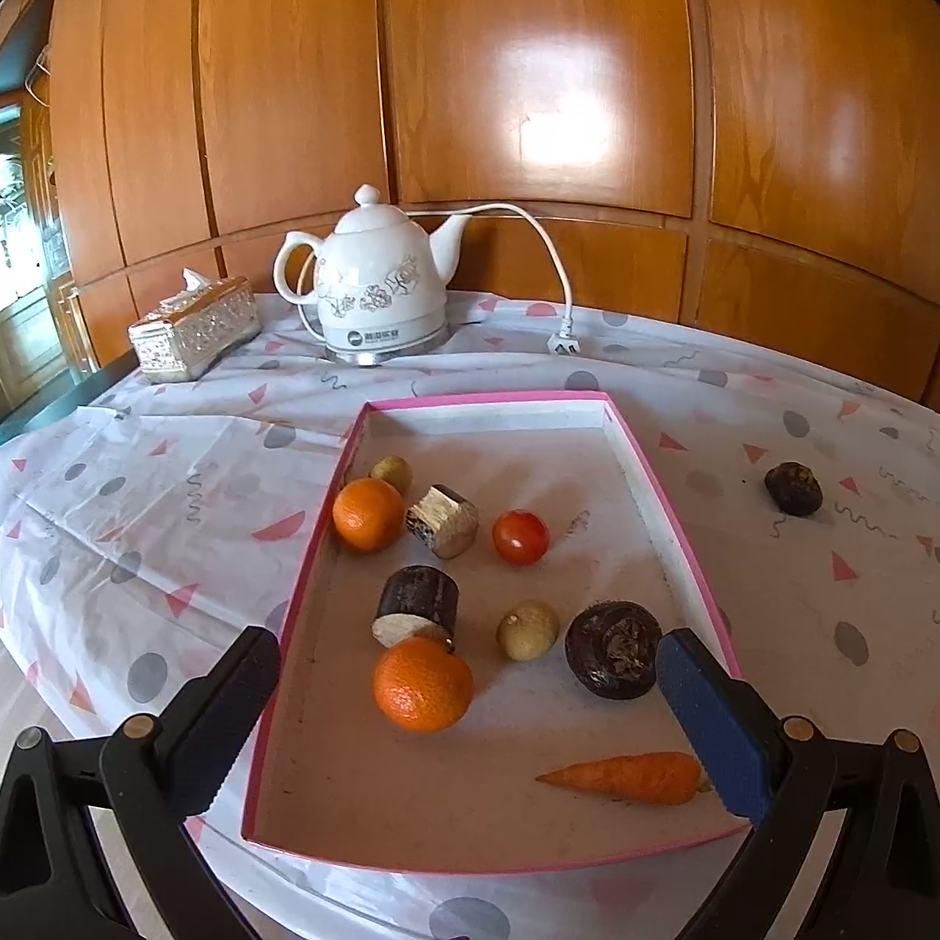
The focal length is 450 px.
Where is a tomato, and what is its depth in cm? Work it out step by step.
Position in the image: (521, 537)
Edges: (498, 516), (541, 559)
Apparent size = √((541 - 498)² + (559 - 516)²) = 61 px
Actual size ≈ 3.1 cm
Depth = focal length × actual size / apparent size = 450 × 3.1 / 61 = 22.9 cm
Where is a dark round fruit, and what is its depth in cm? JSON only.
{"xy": [611, 647], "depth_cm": 17.1}
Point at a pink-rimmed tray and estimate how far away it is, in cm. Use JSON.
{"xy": [317, 573], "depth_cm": 22.0}
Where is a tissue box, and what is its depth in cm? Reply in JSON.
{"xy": [192, 338], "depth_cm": 48.6}
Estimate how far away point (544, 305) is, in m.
0.50
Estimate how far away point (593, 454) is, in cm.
31.0
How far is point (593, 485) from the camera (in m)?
0.29
